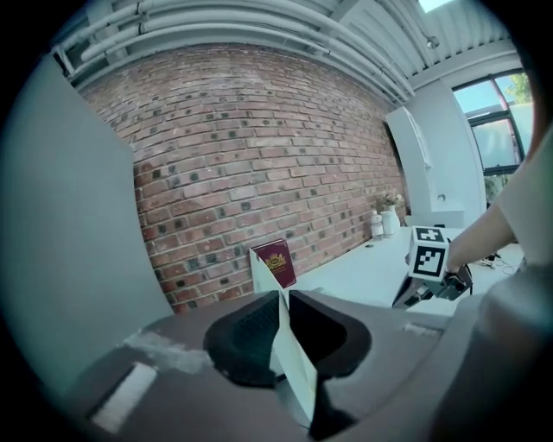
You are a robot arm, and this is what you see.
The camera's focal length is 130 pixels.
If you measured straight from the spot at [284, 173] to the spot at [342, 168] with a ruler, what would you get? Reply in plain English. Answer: The estimated distance from the spot at [342, 168] to the spot at [284, 173] is 411mm.
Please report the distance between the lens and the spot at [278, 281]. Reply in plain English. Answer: Looking through the camera, the spot at [278, 281] is about 540mm away.
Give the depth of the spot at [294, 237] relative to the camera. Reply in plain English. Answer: The spot at [294, 237] appears at a camera distance of 621mm.
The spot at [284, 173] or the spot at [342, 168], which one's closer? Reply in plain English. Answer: The nearer to the camera, of the spot at [342, 168] and the spot at [284, 173], is the spot at [284, 173].
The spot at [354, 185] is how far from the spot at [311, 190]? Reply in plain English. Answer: Taking depth into account, the spot at [311, 190] and the spot at [354, 185] are 366mm apart.
